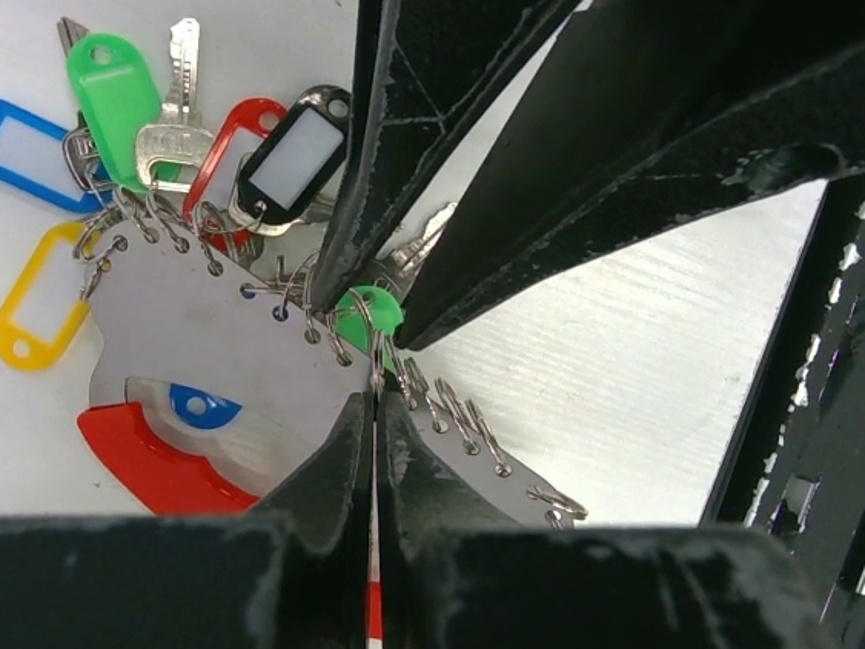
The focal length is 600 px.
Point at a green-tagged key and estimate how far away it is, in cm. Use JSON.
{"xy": [115, 91], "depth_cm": 17.6}
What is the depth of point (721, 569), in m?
0.032
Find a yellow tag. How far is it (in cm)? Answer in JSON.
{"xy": [20, 346], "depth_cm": 18.1}
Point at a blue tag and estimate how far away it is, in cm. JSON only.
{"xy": [2, 139], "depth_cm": 17.7}
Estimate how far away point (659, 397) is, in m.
0.198
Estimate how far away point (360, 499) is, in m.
0.084
